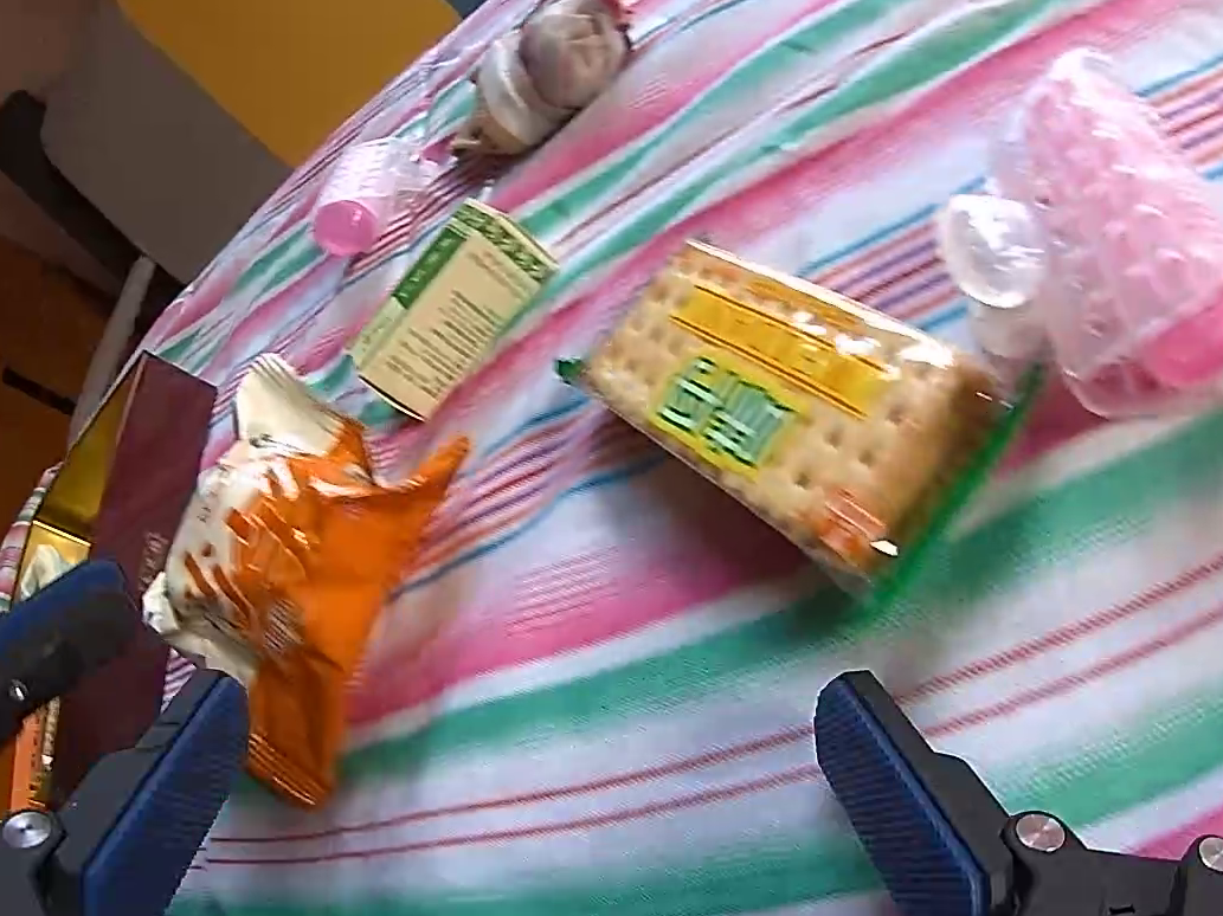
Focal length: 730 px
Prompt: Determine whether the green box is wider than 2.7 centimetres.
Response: Yes.

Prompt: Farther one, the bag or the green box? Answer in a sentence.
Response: Of the bag and the green box, the more distant from the viewpoint is the green box.

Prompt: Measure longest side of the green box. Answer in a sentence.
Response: End to end, the green box spans about 7.1 centimetres.

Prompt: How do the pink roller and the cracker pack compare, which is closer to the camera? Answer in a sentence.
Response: In this photo, of the pink roller and the cracker pack, the one closer to the camera is the pink roller.

